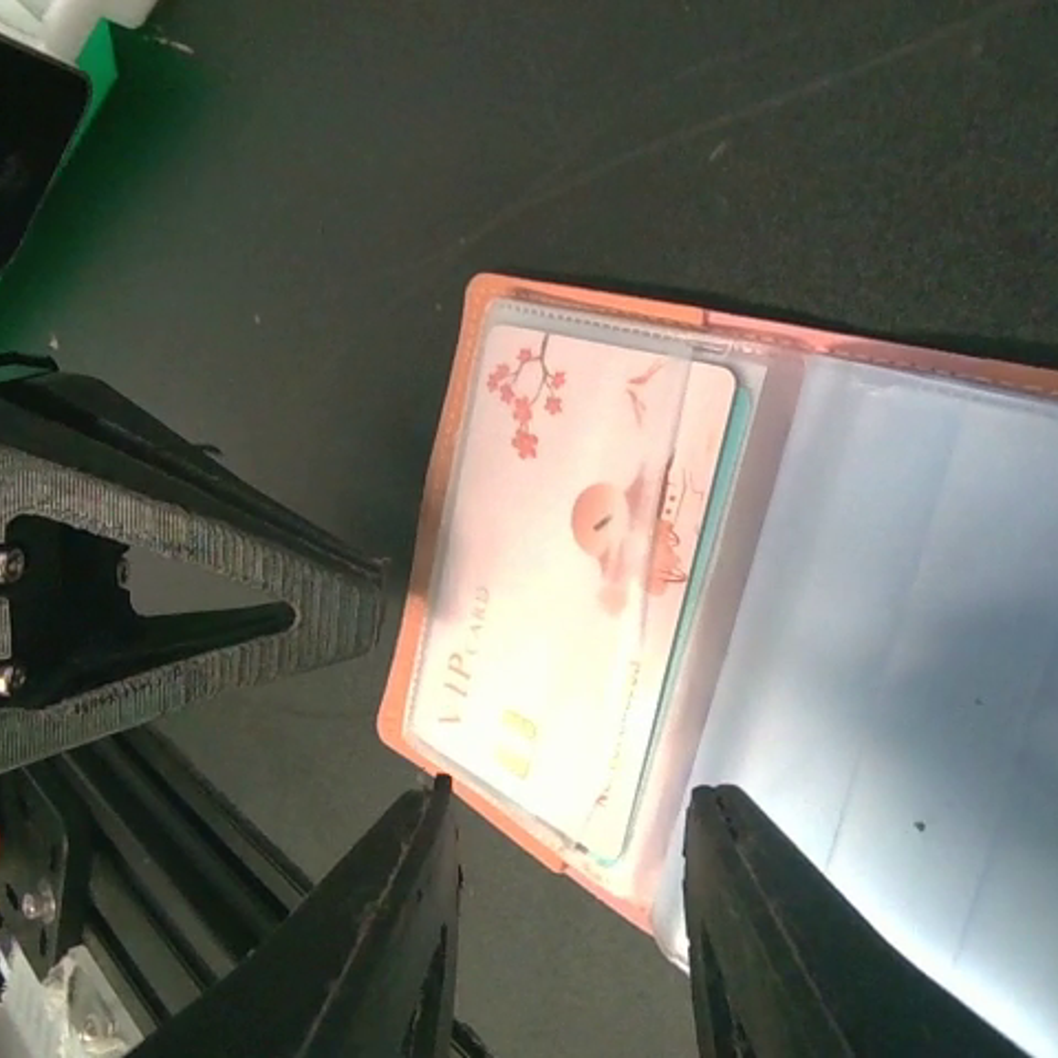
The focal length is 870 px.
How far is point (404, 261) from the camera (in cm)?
19.8
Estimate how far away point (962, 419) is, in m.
0.114
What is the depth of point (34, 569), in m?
0.150
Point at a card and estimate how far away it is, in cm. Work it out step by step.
Position in the image: (591, 439)
Edge pixels: (511, 800), (613, 344)
Span in pixels = √((613 - 511)² + (800 - 344)²) = 467 px
Actual span ≈ 8.8 cm
Depth = focal length · actual span / span in pixels = 870 · 8.8 / 467 = 16.4 cm
